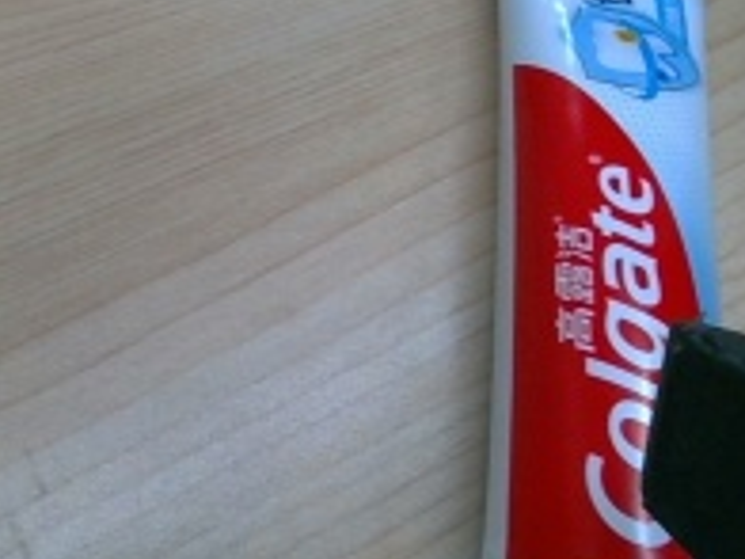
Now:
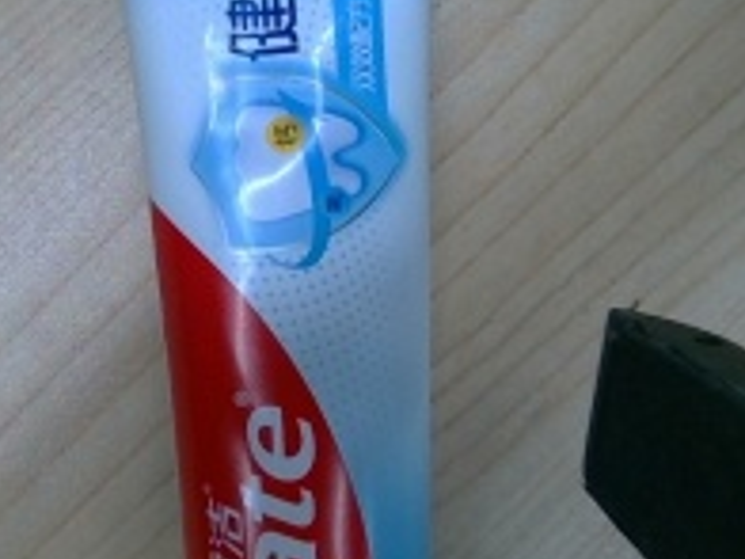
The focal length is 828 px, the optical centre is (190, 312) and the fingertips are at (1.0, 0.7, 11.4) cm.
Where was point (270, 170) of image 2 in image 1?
[617, 48]
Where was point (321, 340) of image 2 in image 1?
[655, 140]
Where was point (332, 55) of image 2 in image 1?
[654, 12]
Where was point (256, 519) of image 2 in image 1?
[605, 234]
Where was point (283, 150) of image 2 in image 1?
[624, 42]
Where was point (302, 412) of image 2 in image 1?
[643, 176]
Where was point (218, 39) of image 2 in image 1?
out of view
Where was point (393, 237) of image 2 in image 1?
[696, 113]
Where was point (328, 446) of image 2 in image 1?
[663, 202]
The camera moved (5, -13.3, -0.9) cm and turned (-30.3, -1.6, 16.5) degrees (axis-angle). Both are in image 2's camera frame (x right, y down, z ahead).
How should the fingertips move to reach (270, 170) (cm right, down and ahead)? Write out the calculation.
In image 1: (617, 48)
Lens distortion: small
With the camera's turn undone = (617, 48) rotated by (30.3, 1.6, -16.5) degrees = (643, -826)
Parallax in y = -826 - 170 = -996 px
Pixels from centre = -826 - 312 = -1138 px
Depth = (focal length * move down - pixels from centre * move ahead) / parallax = (828 * (-13.3) - (-1138) * (-0.9)) / (-996) = (-11012.4 - 1024.2) / (-996) = -12036.6 / (-996) = 12.1 cm
Right of the camera = (x - centre x) * depth / focal length = (270 - 190) * 12.1 / 828 = 1.2 cm
Down from the camera = (y - centre y) * depth / focal length = (170 - 312) * 12.1 / 828 = -2.1 cm
From the fingertips = (right, down, depth) - fingertips = (1.2, -2.1, 12.1) - (1.0, 0.7, 11.4) = (0.2, -2.8, 0.7) cm
Would closing now pinch that exact spot? no
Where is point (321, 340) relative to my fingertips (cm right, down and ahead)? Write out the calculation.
In image 1: (655, 140)
Lens distortion: small
With the camera's turn undone = (655, 140) rotated by (30.3, 1.6, -16.5) degrees = (699, -651)
Parallax in y = -651 - 340 = -991 px
Pixels from centre = -651 - 312 = -963 px
Depth = (focal length * move down - pixels from centre * move ahead) / parallax = (828 * (-13.3) - (-963) * (-0.9)) / (-991) = (-11012.4 - 866.7) / (-991) = -11879.1 / (-991) = 12.0 cm
Right of the camera = (x - centre x) * depth / focal length = (321 - 190) * 12.0 / 828 = 1.9 cm
Down from the camera = (y - centre y) * depth / focal length = (340 - 312) * 12.0 / 828 = 0.4 cm
From the fingertips = (right, down, depth) - fingertips = (1.9, 0.4, 12.0) - (1.0, 0.7, 11.4) = (0.9, -0.3, 0.6) cm
Would closing now pinch that exact spot? maybe
